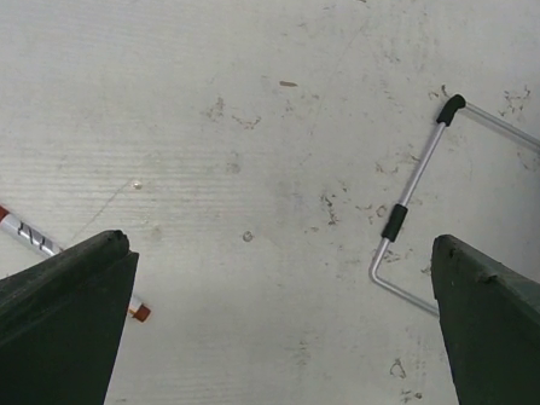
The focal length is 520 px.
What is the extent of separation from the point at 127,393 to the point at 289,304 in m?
0.11

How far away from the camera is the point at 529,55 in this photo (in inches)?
16.51

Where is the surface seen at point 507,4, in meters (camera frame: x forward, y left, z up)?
(0.419, -0.199, 0.165)

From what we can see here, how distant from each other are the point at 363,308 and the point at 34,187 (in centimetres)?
22.7

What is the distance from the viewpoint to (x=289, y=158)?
1.184ft

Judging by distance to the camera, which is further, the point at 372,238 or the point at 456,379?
the point at 372,238

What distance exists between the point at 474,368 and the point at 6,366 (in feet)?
0.30

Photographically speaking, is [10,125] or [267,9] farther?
[267,9]

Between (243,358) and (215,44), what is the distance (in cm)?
20.9

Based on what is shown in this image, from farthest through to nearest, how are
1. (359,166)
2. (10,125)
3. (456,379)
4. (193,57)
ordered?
1. (359,166)
2. (193,57)
3. (10,125)
4. (456,379)

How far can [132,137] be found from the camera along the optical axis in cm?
33.6

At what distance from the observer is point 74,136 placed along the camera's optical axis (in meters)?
0.33

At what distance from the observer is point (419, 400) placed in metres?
0.37

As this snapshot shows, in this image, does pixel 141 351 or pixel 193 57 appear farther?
pixel 193 57

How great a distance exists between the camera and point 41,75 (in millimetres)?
325

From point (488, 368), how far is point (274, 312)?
25.4 centimetres

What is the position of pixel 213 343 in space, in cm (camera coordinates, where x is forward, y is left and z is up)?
(33.8, 3.6, -9.0)

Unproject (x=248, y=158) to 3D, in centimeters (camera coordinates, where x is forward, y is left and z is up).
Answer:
(35.4, 1.4, 2.9)

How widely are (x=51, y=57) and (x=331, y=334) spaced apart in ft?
0.83

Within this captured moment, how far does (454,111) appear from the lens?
392mm

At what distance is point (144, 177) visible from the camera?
33.6cm

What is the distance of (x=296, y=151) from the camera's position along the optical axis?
36.2cm

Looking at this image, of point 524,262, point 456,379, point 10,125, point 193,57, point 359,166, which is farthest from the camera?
point 524,262
